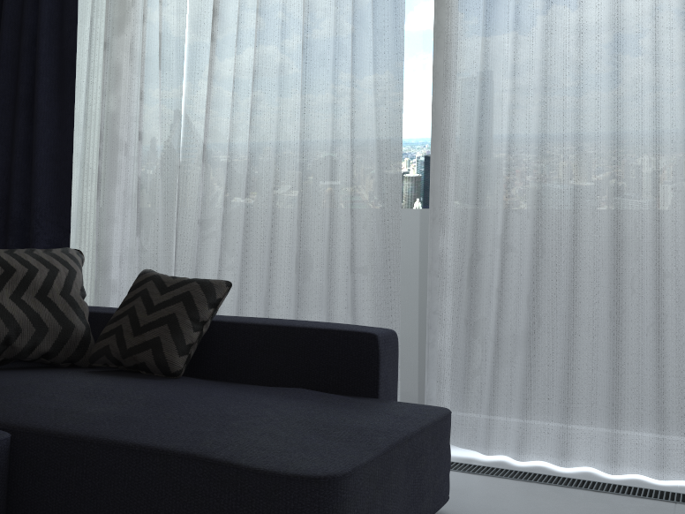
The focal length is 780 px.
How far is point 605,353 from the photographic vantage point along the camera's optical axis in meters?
2.76

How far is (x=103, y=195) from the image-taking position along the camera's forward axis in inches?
149

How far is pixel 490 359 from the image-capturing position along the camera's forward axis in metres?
2.94

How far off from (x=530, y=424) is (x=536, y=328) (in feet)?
1.14

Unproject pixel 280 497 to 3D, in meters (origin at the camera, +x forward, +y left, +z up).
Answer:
(1.67, 0.13, -0.50)

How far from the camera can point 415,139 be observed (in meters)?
3.24

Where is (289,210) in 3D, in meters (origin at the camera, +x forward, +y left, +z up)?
(3.41, 0.23, 0.20)

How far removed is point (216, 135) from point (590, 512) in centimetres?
219

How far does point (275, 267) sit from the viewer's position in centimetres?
339

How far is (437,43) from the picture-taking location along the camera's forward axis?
317 cm

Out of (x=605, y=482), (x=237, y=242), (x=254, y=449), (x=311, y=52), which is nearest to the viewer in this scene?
(x=254, y=449)

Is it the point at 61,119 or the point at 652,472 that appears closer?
the point at 652,472

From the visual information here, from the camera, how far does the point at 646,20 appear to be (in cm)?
272

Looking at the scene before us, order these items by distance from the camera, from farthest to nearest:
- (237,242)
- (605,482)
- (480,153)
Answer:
(237,242) → (480,153) → (605,482)

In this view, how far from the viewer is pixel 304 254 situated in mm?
3308

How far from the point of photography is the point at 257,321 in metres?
2.72

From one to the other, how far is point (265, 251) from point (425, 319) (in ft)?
2.53

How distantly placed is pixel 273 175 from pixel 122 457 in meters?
1.78

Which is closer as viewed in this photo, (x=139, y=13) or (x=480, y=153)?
(x=480, y=153)

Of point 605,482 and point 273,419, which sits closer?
point 273,419

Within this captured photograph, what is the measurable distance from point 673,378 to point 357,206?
1349mm

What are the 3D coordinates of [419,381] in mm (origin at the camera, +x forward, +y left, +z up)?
(3228, -317, -508)

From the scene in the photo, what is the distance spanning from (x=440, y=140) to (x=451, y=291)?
2.05 feet
